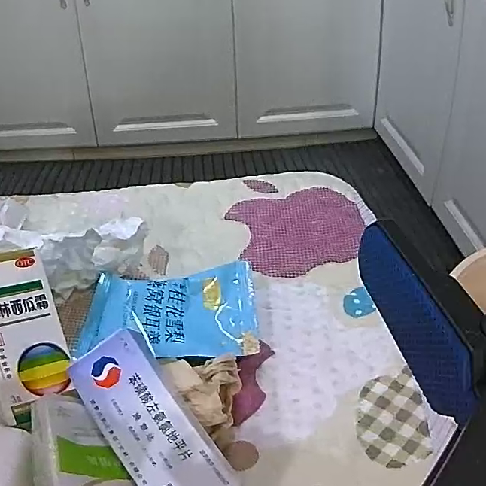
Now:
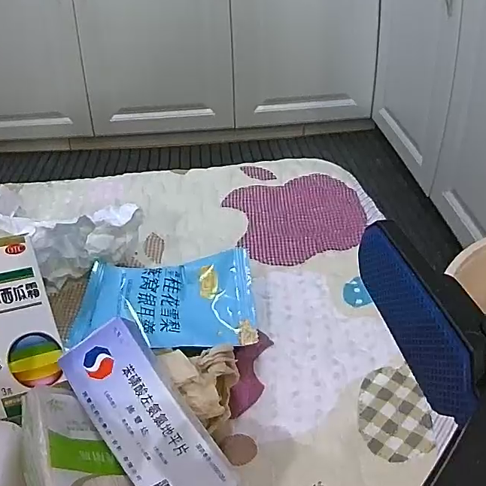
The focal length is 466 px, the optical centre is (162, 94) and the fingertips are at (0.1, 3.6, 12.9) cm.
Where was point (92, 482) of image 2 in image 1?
out of view
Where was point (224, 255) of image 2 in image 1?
[227, 267]
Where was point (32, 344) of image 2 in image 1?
[41, 353]
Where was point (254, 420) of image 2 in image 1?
[256, 426]
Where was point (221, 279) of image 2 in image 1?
[224, 291]
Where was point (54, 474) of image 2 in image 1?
[62, 478]
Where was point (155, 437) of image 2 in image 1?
[160, 443]
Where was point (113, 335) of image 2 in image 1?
[120, 346]
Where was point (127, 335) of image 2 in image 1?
[133, 345]
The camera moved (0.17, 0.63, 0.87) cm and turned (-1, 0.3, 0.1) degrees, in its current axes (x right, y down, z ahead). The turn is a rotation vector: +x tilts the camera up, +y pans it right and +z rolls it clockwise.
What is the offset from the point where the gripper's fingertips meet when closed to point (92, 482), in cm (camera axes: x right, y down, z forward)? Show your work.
In image 1: out of view, so can't triangulate
Depth by eye ~ 16.8 cm
Right of the camera ~ -3.5 cm
Down from the camera ~ 19.2 cm
Offset = (right, down, depth) - fingertips = (-3.5, 19.2, 16.8) - (0.1, 3.6, 12.9) = (-3.6, 15.6, 3.9) cm
Is that point where the fingertips would close? no
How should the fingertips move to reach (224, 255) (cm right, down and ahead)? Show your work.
In image 1: (227, 267)
Lens distortion: too large to triangulate
Depth by eye ~ 30.1 cm
Right of the camera ~ 4.2 cm
Down from the camera ~ 10.9 cm
Offset = (right, down, depth) - fingertips = (4.2, 10.9, 30.1) - (0.1, 3.6, 12.9) = (4.1, 7.3, 17.2) cm
Is that point where the fingertips would close? no
